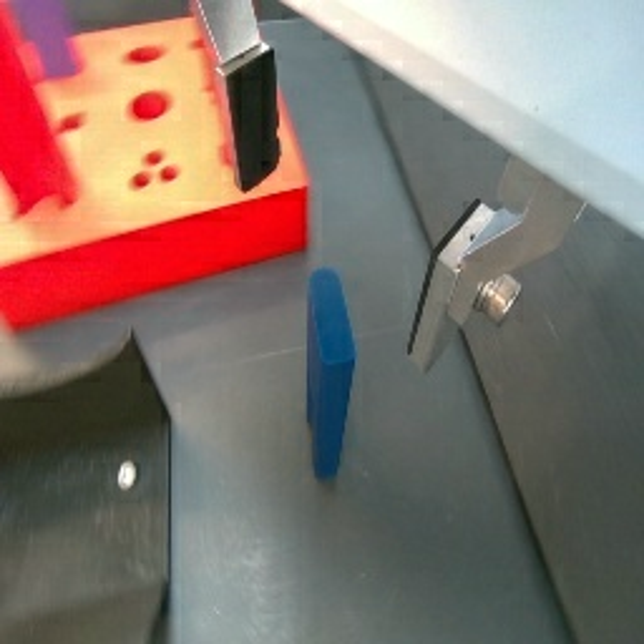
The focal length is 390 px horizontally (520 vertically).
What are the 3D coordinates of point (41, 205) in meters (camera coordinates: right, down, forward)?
(-0.191, -0.061, 0.272)

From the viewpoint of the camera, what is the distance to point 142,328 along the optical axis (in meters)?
0.288

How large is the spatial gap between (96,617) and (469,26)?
231 mm

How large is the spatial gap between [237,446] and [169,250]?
4.67 inches

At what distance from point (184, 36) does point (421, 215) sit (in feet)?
0.872

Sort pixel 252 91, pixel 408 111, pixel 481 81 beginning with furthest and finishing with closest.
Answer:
pixel 408 111, pixel 252 91, pixel 481 81

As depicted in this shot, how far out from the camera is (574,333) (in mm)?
227

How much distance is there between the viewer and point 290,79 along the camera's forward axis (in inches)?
17.49

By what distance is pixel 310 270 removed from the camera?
316mm

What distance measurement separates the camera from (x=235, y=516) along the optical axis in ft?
0.752

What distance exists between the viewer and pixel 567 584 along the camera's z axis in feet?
0.672

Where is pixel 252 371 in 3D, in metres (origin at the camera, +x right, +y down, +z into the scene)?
(-0.043, 0.026, 0.273)

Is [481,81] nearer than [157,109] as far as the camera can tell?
Yes

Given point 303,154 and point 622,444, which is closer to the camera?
point 622,444

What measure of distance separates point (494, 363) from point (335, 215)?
0.528ft

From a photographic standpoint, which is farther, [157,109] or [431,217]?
[157,109]

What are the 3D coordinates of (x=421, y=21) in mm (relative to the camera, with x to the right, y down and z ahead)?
(20, -41, 71)

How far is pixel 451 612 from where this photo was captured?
209 millimetres

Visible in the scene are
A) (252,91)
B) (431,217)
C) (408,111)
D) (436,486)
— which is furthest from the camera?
(408,111)

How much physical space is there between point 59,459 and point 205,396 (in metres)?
0.089

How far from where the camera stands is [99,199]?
27.6 cm

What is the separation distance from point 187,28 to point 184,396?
0.955 feet

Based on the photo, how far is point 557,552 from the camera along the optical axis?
0.211 meters
